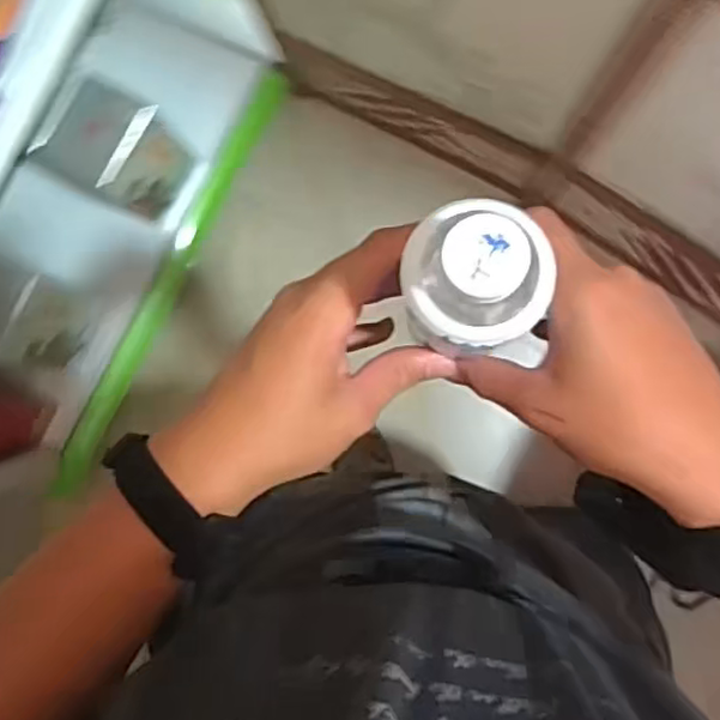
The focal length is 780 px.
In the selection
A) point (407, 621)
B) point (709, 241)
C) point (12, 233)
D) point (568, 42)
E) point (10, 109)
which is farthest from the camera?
point (12, 233)

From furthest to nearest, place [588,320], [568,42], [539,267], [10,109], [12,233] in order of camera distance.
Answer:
[12,233], [568,42], [10,109], [588,320], [539,267]

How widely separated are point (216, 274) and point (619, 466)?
47.41 inches

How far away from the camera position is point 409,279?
0.309 meters

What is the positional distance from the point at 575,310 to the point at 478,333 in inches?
2.73

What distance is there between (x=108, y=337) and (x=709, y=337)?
107.7cm

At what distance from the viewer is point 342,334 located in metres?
0.370

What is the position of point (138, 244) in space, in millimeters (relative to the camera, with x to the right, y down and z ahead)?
(-424, -221, 1436)

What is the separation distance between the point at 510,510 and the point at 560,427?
0.337m

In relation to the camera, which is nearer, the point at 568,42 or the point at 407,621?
the point at 407,621

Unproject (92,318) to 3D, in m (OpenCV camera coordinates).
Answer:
(-0.512, -0.082, 1.445)

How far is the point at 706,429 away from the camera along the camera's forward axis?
344mm

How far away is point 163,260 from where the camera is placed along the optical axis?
142.7 centimetres

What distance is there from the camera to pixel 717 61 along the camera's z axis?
72.2cm

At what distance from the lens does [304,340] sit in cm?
36.4

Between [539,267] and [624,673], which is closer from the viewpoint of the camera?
[539,267]

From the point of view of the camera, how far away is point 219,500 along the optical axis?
366mm

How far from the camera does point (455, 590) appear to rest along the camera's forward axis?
424mm

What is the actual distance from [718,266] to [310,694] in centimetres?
107.2

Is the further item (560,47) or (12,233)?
(12,233)

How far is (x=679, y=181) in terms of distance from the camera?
990mm

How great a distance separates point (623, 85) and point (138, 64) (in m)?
1.125

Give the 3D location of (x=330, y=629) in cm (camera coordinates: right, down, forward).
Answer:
(-1.5, 12.6, 37.8)
